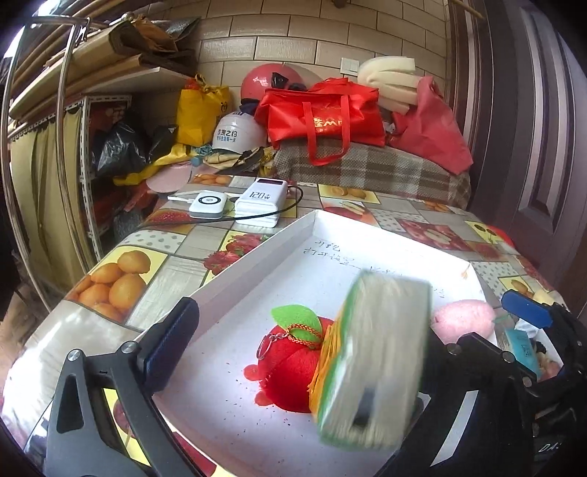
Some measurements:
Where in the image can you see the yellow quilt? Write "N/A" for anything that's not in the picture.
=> N/A
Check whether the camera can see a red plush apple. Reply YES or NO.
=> YES
